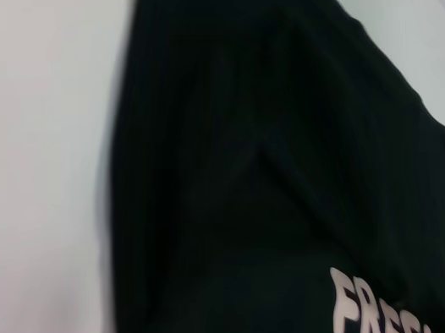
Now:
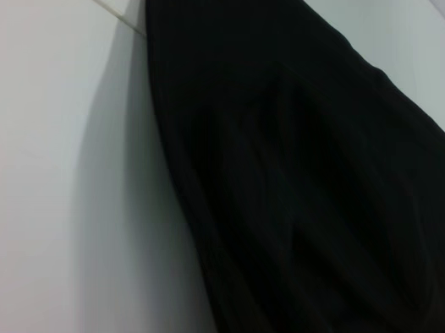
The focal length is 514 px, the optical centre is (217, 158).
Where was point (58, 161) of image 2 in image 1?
[80, 84]
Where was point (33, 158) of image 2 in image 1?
[59, 80]
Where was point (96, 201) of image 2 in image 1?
[110, 123]
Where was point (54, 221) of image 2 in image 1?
[77, 136]
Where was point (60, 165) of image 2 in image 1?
[81, 88]
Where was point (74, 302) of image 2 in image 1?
[94, 205]
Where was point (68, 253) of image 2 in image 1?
[89, 164]
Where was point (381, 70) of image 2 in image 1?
[360, 22]
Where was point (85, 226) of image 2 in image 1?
[102, 144]
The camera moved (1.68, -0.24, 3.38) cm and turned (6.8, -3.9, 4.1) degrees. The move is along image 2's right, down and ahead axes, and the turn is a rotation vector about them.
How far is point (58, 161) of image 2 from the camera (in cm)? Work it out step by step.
In image 1: (80, 84)
Lens distortion: small
Corrected for the turn = (80, 84) rotated by (-6.8, 3.9, -4.1) degrees = (115, 155)
Shift in x = 115 - 58 = 57 px
Pixels from centre = 115 - 217 = -102 px
Depth = (focal length * move right - pixels from centre * move ahead) / shift = (514 * 1.68 - (-102) * 3.38) / 57 = (863.52 - (-344.76)) / 57 = 1208.28 / 57 = 21.2 cm
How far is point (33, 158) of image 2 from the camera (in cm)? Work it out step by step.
In image 1: (59, 80)
Lens distortion: small
Corrected for the turn = (59, 80) rotated by (-6.8, 3.9, -4.1) degrees = (95, 152)
Shift in x = 95 - 33 = 62 px
Pixels from centre = 95 - 217 = -122 px
Depth = (focal length * move right - pixels from centre * move ahead) / shift = (514 * 1.68 - (-122) * 3.38) / 62 = (863.52 - (-412.36)) / 62 = 1275.88 / 62 = 20.6 cm
